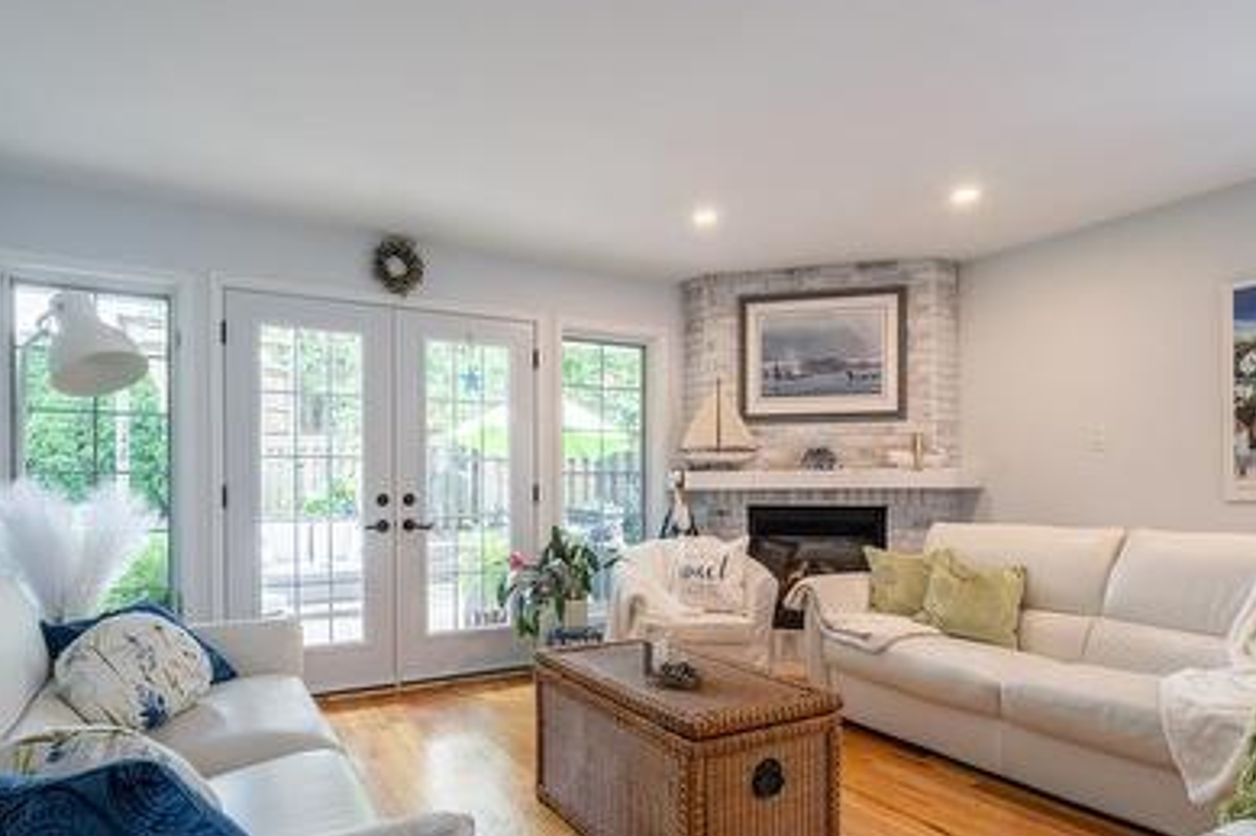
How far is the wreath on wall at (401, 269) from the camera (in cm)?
394.7
